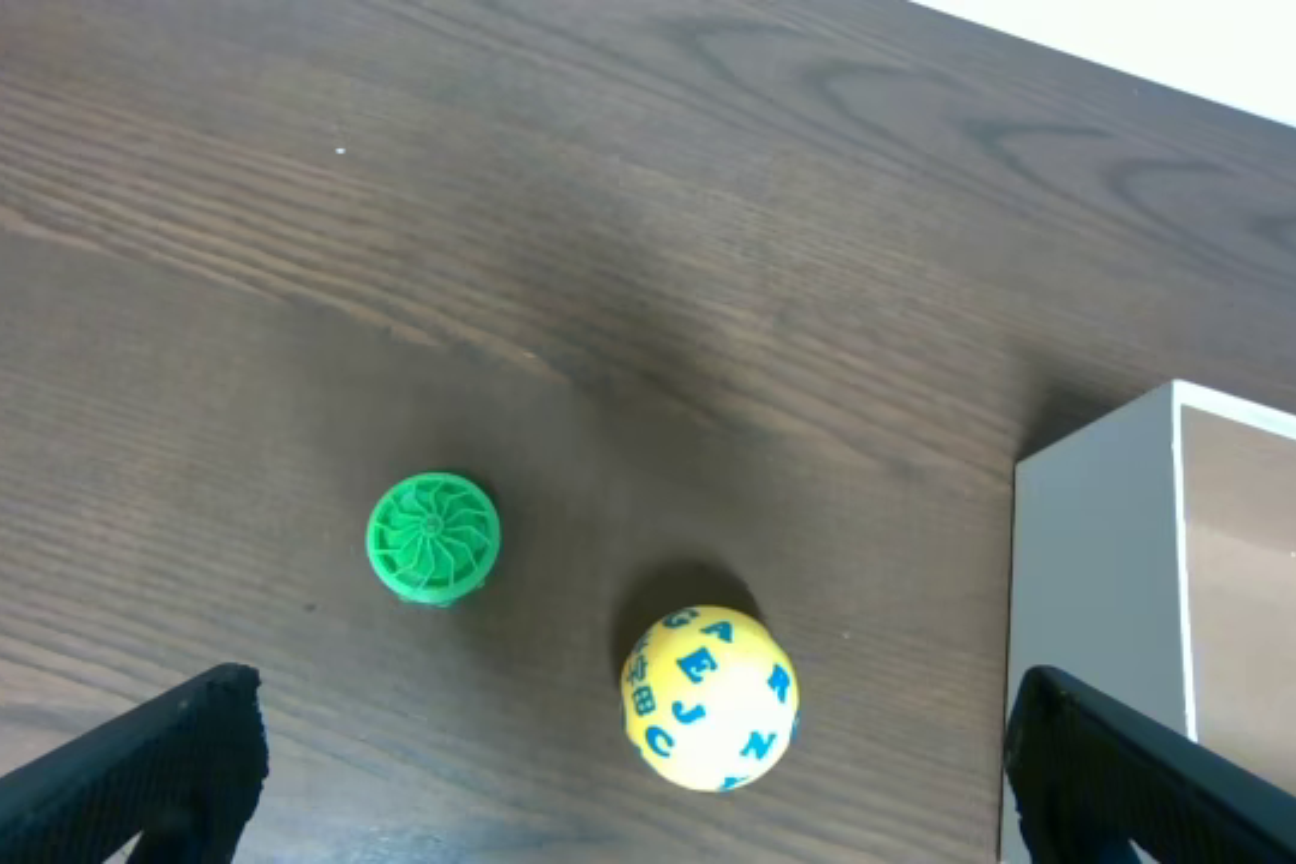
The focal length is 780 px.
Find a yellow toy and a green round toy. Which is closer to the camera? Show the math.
Yellow toy: pixel (711, 694), depth: about 26.5 cm
Green round toy: pixel (435, 526), depth: about 30.9 cm
Comparison: 26.5 < 30.9
Closer: yellow toy
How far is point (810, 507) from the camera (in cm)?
36.8
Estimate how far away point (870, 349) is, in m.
0.409
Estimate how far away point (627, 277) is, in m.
0.400
